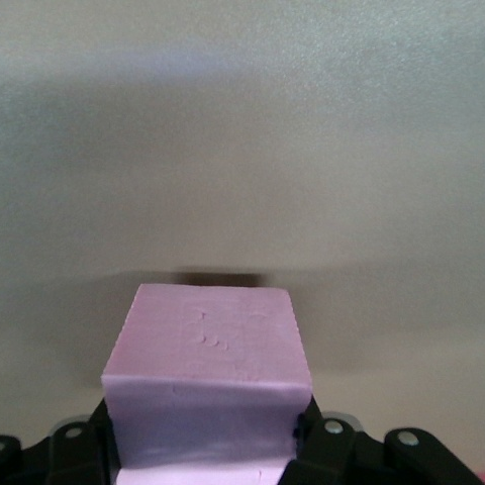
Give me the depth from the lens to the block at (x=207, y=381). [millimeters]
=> approx. 117 millimeters
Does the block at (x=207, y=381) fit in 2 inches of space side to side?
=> no
